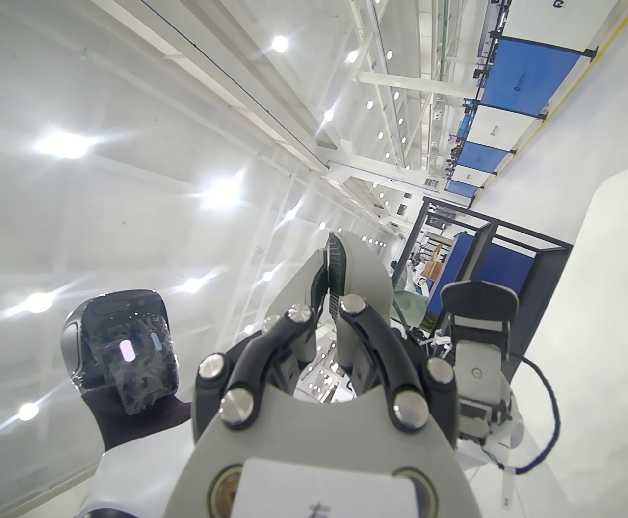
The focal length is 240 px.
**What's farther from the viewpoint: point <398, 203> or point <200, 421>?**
Point <398, 203>

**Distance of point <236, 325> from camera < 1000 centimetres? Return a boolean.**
True

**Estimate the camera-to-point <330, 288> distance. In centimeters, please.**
12 centimetres

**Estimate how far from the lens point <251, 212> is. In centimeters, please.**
429 centimetres

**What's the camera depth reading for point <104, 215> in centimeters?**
267 centimetres

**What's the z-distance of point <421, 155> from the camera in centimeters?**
621 centimetres

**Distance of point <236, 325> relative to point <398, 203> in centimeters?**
481 centimetres

